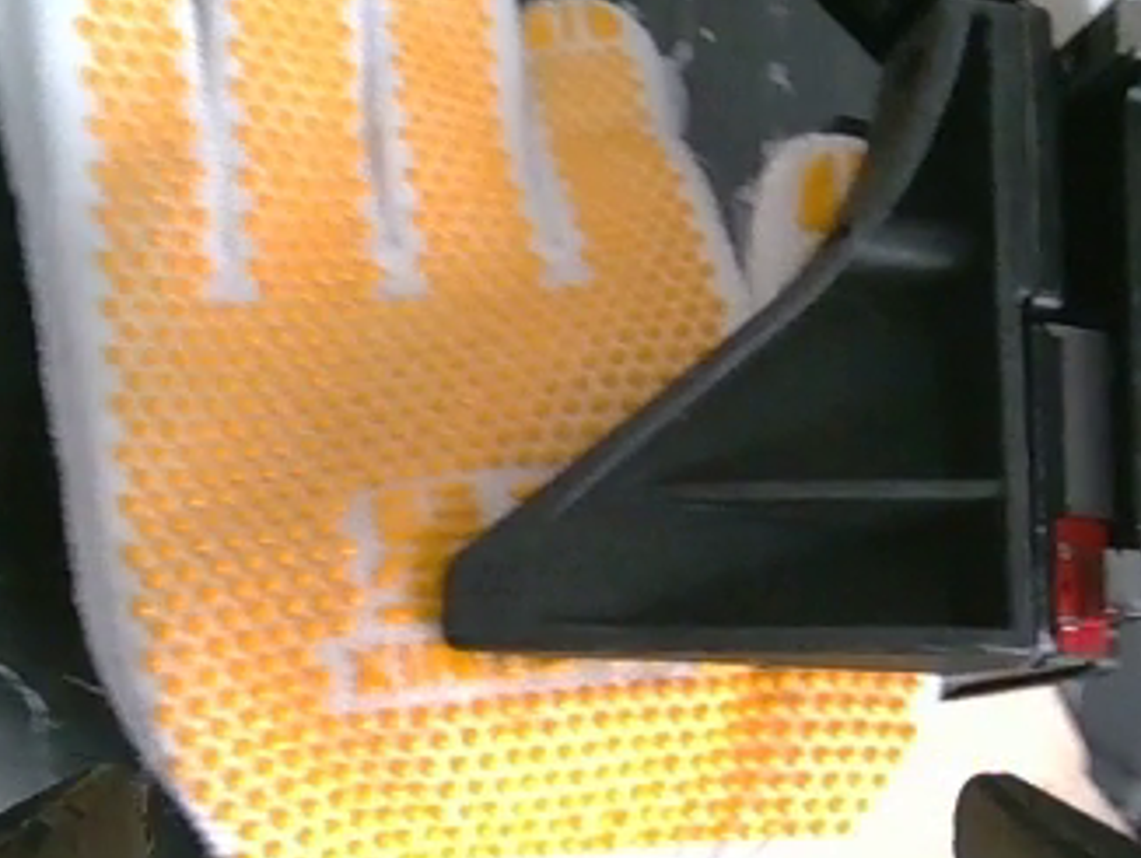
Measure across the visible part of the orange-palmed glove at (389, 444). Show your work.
Physical size ≈ 11.2 cm
Edges: (75, 578), (758, 287)
Size in pixels = √((758 - 75)² + (578 - 287)²) = 742 px
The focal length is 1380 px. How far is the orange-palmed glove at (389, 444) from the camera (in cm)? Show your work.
Distance = focal length × physical size / size in pixels = 1380 × 11.2 / 742 = 20.8 cm
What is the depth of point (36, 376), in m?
0.21
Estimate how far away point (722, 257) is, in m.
0.22
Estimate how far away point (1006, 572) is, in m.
0.19
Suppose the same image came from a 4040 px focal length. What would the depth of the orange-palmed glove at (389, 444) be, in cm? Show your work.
Distance = focal length × physical size / size in pixels = 4040 × 11.2 / 742 = 61.0 cm
